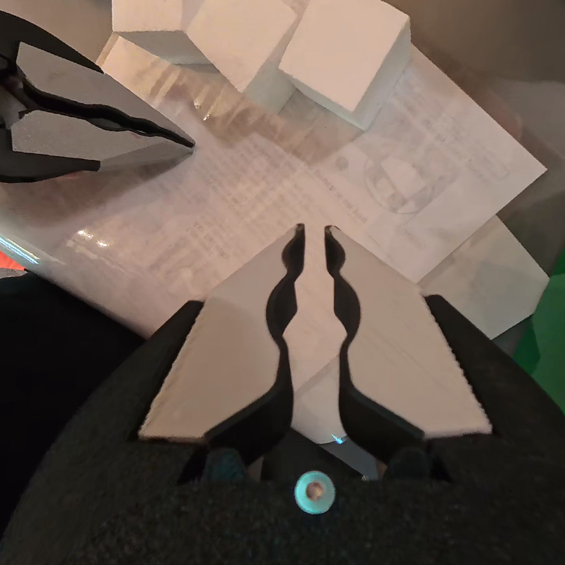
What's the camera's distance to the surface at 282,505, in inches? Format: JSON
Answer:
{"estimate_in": 2.0}
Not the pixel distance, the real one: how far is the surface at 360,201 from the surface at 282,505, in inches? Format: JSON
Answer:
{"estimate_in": 7.9}
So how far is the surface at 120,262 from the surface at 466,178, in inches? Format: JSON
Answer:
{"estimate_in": 10.0}
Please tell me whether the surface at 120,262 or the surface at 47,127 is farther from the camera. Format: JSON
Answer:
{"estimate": "surface at 120,262"}
